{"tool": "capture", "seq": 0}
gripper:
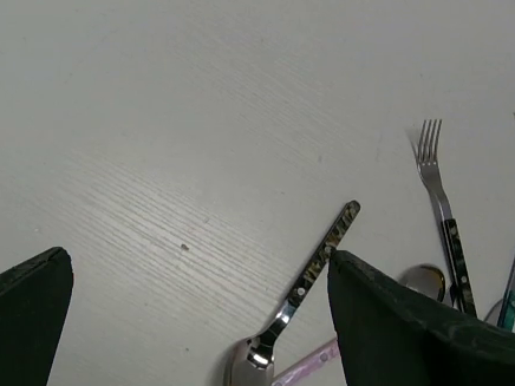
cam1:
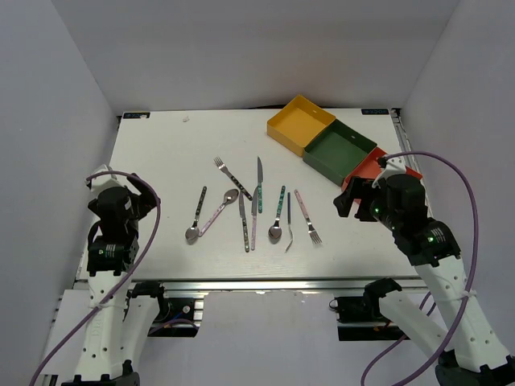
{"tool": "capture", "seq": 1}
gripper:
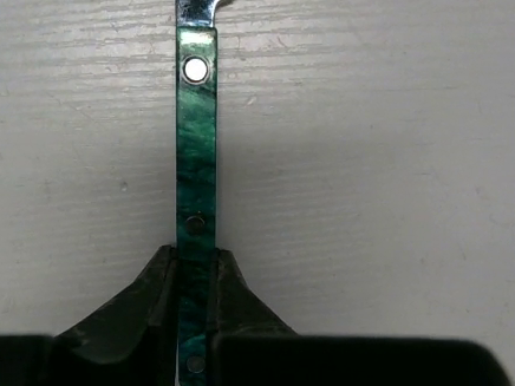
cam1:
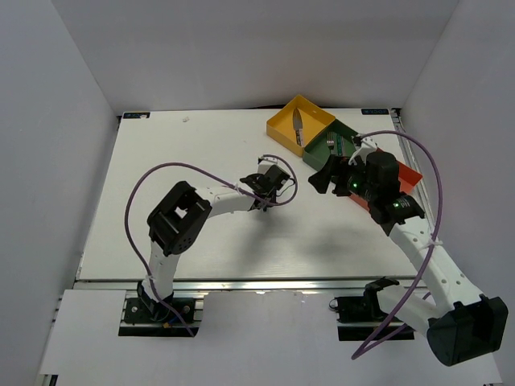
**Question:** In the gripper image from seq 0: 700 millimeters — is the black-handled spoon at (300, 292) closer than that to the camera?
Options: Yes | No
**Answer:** Yes

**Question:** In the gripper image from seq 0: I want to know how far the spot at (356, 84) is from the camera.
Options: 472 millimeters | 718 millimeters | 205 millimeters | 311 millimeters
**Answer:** 472 millimeters

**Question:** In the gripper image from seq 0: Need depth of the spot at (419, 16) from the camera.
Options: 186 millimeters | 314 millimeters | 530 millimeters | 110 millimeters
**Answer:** 530 millimeters

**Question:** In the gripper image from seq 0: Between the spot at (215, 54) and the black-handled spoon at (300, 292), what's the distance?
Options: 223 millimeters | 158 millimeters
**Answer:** 223 millimeters

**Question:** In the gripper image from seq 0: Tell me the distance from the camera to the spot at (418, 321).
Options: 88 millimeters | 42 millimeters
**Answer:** 88 millimeters

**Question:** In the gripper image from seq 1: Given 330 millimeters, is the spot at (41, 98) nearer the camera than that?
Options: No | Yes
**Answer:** Yes

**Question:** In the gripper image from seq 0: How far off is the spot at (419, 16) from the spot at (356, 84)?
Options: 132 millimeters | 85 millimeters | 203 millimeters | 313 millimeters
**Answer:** 132 millimeters

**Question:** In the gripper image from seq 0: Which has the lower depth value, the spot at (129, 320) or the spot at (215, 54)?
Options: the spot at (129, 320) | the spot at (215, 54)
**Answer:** the spot at (129, 320)

